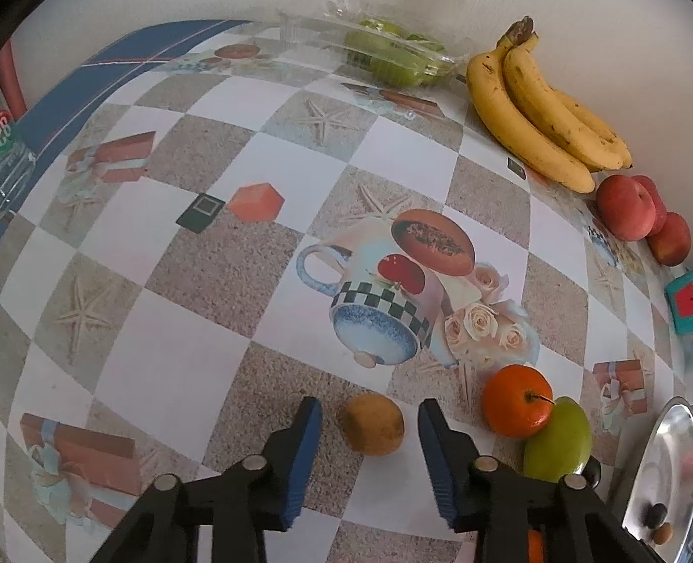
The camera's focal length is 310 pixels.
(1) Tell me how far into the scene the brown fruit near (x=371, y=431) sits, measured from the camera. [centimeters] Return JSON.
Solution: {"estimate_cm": 10.7}
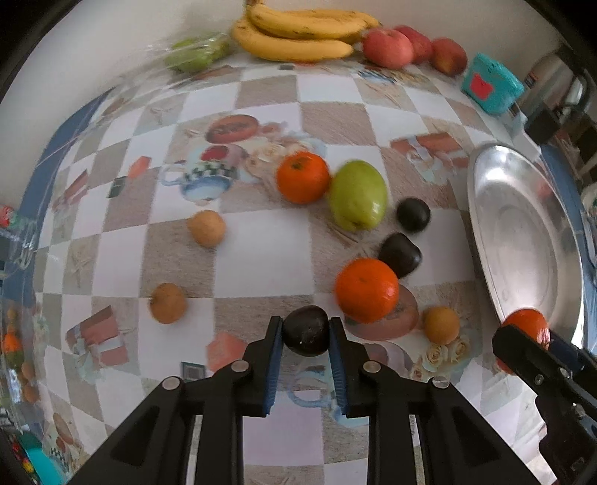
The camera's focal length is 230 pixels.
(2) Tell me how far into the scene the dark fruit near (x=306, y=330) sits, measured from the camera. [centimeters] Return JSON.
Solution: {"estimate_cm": 11.2}
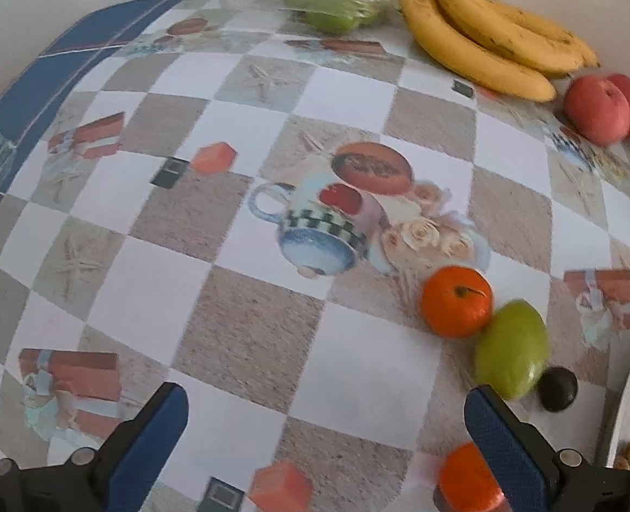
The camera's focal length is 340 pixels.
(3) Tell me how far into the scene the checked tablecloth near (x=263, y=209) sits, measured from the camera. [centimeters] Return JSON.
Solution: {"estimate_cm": 19.5}
